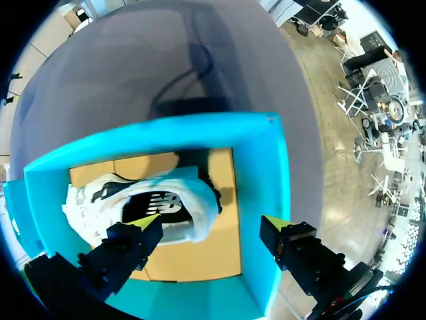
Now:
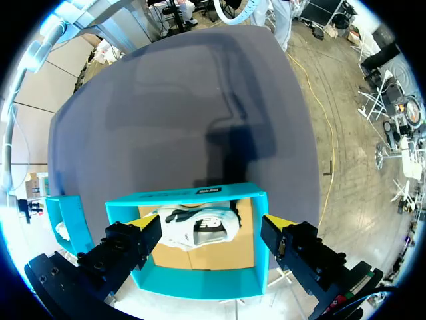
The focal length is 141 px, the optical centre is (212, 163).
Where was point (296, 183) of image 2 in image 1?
[296, 146]
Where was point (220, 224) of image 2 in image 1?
[181, 207]
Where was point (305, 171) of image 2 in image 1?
[305, 132]
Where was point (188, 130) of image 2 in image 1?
[144, 70]
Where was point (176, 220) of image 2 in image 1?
[103, 197]
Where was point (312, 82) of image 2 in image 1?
hidden
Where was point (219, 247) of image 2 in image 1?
[186, 249]
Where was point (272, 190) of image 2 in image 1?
hidden
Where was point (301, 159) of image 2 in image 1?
[299, 116]
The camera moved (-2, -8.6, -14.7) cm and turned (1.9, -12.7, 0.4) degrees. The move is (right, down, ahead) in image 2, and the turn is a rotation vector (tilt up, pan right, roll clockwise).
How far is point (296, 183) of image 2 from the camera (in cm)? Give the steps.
Same point in image 1: (296, 146)
Lens distortion: too large to triangulate
Depth by eye ≈ 35.9 cm
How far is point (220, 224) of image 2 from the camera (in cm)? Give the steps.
Same point in image 1: (181, 207)
Lens distortion: too large to triangulate
Depth by eye ≈ 33.1 cm
